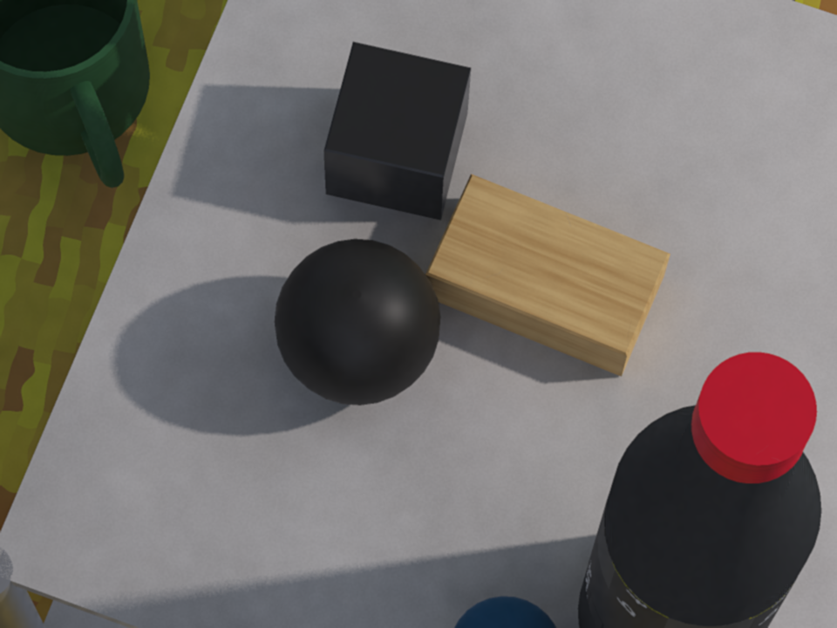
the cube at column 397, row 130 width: 4.4 cm
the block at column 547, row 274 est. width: 4.4 cm
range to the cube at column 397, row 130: 94.5 cm
